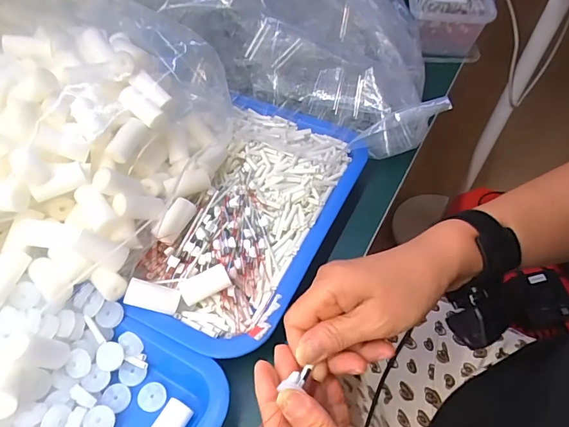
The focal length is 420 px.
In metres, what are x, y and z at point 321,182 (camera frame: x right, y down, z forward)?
(0.038, -0.031, 0.431)

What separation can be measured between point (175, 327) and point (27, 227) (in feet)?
0.462

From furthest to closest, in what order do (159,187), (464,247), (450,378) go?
(450,378), (159,187), (464,247)

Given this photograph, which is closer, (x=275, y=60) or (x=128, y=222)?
(x=128, y=222)

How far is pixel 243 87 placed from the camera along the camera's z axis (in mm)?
529

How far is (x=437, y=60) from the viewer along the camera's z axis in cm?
62.6

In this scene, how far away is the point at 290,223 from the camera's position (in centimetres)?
41.1

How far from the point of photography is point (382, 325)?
0.887 ft

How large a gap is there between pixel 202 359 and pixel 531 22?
76.37 inches

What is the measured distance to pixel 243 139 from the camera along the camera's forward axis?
1.509 ft

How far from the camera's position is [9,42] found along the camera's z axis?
389 millimetres

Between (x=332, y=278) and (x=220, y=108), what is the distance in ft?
0.808

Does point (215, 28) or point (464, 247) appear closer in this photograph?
point (464, 247)

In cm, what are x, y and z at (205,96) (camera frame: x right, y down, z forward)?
(-8.1, -12.0, 43.2)

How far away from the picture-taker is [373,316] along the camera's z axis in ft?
0.888

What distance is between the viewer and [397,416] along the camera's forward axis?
1.612ft

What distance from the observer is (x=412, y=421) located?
1.578 feet

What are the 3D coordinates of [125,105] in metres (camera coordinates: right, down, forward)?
(-0.145, -0.098, 0.383)

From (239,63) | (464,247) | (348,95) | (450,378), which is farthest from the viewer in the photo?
(239,63)

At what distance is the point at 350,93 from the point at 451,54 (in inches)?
11.24

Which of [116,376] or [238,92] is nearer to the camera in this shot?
[116,376]

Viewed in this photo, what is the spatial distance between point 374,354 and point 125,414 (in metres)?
0.195

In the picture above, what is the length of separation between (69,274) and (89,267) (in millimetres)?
16
